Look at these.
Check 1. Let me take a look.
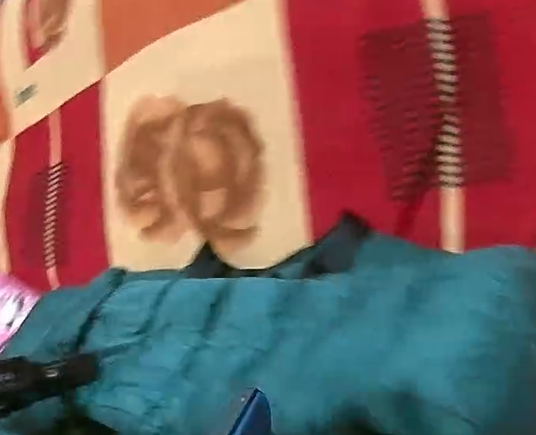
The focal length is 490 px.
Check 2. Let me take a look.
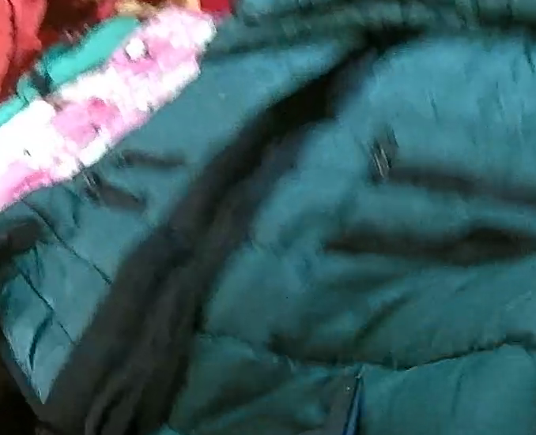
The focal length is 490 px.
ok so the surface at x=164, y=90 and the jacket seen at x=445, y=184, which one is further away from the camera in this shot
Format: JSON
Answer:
{"value": "surface at x=164, y=90"}
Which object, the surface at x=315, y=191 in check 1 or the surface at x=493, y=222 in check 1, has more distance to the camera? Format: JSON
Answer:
{"value": "surface at x=315, y=191 in check 1"}
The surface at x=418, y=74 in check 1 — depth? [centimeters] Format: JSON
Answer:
{"value_cm": 34.5}
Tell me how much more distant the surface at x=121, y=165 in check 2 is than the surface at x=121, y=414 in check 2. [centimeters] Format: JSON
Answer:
{"value_cm": 20.2}
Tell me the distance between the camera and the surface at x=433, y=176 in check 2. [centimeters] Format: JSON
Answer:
{"value_cm": 20.4}
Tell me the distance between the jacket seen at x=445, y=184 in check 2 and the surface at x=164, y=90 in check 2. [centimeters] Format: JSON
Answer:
{"value_cm": 49.9}
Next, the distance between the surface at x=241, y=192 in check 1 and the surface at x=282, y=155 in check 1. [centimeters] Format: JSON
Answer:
{"value_cm": 5.0}
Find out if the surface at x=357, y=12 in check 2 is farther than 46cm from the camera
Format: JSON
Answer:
{"value": false}
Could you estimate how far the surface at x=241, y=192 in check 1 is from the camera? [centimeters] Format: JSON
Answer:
{"value_cm": 42.9}
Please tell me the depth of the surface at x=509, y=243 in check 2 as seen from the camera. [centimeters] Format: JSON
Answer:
{"value_cm": 16.1}
